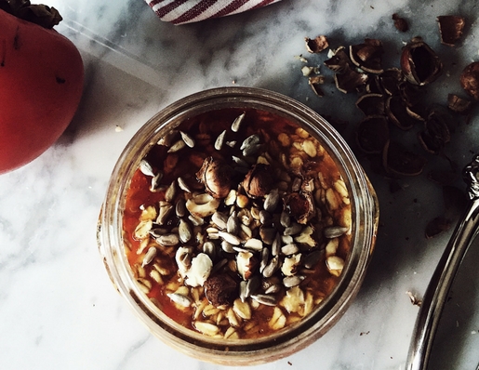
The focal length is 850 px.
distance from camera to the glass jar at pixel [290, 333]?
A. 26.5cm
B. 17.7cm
A.
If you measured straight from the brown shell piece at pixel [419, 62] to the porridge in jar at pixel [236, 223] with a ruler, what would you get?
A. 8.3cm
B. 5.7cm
A.
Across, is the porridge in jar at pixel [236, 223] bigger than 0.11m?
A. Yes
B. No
B.
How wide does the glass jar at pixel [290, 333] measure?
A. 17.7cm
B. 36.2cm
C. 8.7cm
C.
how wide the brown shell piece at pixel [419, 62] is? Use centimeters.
1.5cm.
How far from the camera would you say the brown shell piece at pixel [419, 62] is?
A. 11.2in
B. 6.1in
A.
